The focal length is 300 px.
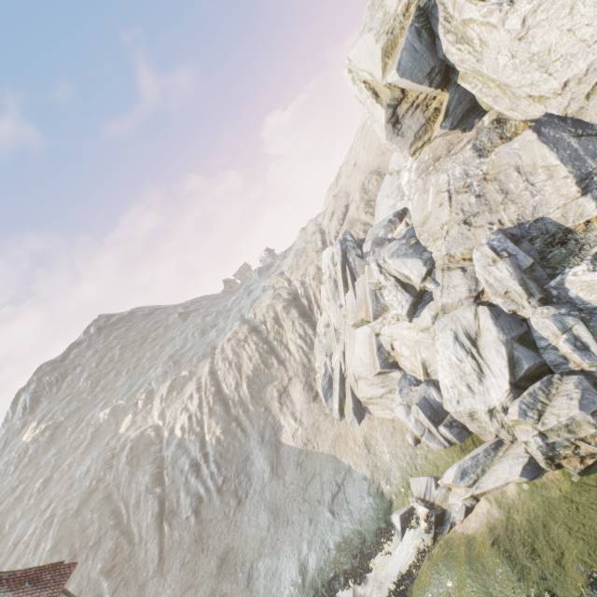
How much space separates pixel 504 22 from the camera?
12602 mm

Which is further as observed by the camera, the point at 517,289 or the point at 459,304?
the point at 459,304

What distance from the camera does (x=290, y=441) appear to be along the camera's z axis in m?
29.0

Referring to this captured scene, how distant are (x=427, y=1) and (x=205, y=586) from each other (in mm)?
40702

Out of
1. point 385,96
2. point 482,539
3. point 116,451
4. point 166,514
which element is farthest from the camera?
point 116,451

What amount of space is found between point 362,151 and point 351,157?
11.5 metres

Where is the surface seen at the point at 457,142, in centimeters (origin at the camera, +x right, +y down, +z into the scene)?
(985, -968, 1848)

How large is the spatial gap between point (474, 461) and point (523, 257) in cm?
1032

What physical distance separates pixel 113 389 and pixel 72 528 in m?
39.4

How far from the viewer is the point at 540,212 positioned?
1440 centimetres

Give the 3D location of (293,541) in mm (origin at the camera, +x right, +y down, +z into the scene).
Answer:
(-372, 17604, 21625)

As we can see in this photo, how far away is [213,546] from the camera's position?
84.2 feet

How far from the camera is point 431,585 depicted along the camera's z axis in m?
12.7

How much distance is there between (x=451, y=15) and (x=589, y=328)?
16.0 metres

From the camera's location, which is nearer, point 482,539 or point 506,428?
point 482,539

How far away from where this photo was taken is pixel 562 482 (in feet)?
38.2

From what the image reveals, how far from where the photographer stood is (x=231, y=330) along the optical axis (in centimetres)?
5372

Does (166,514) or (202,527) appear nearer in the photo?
(202,527)

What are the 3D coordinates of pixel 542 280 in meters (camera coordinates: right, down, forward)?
(11.55, -0.86, 14.13)

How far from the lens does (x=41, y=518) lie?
42312 millimetres

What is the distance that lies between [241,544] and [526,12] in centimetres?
3659

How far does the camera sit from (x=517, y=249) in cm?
1435

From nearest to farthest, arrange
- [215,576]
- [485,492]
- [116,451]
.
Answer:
[485,492]
[215,576]
[116,451]
